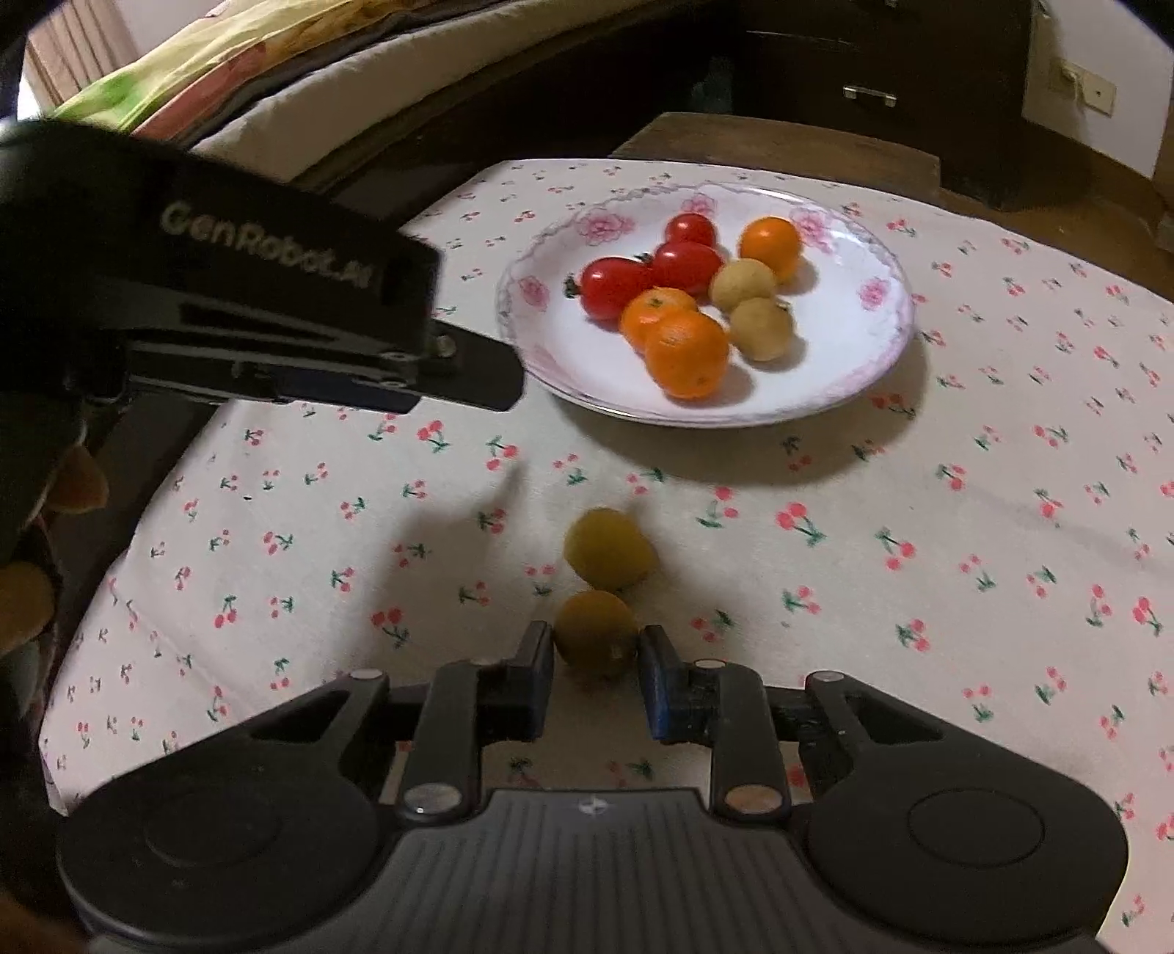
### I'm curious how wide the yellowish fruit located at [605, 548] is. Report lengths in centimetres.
It's about 2.5 cm across.

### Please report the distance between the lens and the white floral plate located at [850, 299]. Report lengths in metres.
The camera is 0.222 m from the white floral plate located at [850, 299].

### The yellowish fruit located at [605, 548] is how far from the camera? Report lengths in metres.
Around 0.174 m.

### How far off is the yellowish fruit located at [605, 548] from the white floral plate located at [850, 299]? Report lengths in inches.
The distance is about 6.6 in.

